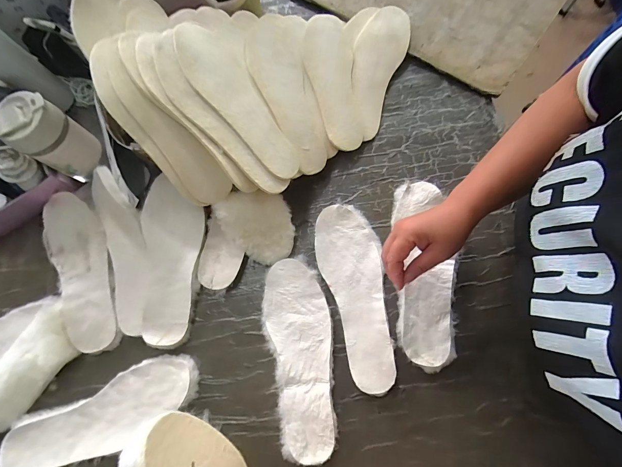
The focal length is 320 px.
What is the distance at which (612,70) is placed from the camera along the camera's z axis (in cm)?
27.2

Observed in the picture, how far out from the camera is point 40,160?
1.650ft

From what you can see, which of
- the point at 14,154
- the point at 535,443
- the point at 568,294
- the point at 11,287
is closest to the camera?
the point at 568,294

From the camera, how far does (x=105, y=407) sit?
0.476 m

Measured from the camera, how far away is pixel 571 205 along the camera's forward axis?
0.262 m

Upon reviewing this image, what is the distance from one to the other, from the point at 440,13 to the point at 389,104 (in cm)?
22.1

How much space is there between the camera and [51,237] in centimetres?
54.3

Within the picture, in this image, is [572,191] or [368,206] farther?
[368,206]

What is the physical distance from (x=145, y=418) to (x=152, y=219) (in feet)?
0.944

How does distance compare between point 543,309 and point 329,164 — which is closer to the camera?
point 543,309

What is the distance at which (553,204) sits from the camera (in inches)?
10.94

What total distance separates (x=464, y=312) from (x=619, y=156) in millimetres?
303

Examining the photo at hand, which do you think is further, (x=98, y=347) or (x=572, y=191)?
(x=98, y=347)

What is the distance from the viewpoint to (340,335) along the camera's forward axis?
487mm

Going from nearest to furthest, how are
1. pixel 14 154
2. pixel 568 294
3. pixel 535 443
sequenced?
1. pixel 568 294
2. pixel 535 443
3. pixel 14 154

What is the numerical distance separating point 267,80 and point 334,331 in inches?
16.21

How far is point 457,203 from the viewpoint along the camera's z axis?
0.375m

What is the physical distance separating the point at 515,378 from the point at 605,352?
25.7cm

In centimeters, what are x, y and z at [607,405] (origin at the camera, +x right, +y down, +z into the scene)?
(20.7, 12.0, 22.3)

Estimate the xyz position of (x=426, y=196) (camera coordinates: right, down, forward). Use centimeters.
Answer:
(18.7, -6.1, 51.0)

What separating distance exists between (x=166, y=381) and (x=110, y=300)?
0.519ft

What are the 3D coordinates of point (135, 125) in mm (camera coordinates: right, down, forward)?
(-243, -150, 444)

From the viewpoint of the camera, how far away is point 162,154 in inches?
17.90
